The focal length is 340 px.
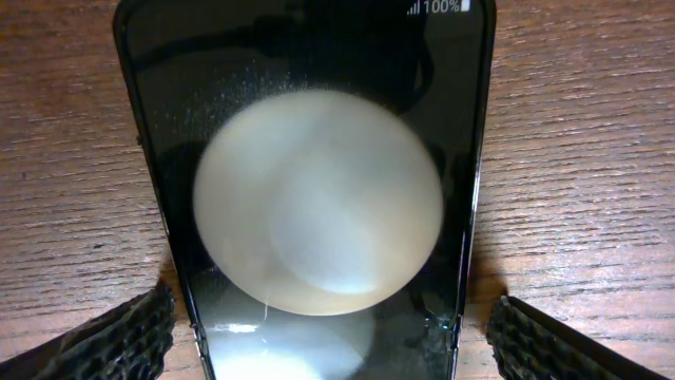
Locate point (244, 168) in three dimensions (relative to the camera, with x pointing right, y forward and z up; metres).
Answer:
(-0.021, 0.075, 0.005)

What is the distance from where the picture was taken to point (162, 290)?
3.61 inches

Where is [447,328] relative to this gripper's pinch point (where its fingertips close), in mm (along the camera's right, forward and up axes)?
(32, 1, -5)

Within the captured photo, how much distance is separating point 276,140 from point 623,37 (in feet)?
0.251

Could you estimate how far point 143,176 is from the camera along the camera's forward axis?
0.272ft

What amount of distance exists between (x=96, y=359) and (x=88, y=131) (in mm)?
50

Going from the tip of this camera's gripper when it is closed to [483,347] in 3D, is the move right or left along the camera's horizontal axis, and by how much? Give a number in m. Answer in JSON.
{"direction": "right", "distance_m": 0.045}

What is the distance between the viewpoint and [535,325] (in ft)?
0.261

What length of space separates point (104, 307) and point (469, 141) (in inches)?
4.28

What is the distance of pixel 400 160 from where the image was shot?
0.247 feet

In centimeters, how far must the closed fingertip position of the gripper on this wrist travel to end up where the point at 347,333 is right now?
0.7

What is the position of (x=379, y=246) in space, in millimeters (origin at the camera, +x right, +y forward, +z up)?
(9, 80, -13)

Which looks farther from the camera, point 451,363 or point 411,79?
point 451,363

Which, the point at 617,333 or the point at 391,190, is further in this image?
the point at 617,333

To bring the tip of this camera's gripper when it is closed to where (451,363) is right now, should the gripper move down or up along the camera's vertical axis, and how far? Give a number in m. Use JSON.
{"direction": "down", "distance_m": 0.019}

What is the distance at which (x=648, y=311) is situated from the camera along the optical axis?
97mm

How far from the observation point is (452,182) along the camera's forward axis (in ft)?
0.267

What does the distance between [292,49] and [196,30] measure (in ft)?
0.066

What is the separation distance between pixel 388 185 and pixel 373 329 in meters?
0.045

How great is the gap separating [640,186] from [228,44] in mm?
102

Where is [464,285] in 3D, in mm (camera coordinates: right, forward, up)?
(34, 93, -26)

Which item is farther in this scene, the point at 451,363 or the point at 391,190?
the point at 451,363

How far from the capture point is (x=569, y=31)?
0.071 metres

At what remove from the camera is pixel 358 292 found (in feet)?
0.274

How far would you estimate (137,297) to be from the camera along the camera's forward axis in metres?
0.090
